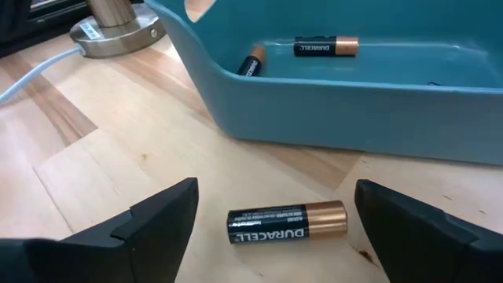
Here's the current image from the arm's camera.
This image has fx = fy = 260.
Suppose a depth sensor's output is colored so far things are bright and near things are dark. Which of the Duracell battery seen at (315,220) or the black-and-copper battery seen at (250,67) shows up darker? the Duracell battery
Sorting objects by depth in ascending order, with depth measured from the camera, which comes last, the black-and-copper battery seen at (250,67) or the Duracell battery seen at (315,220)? the black-and-copper battery
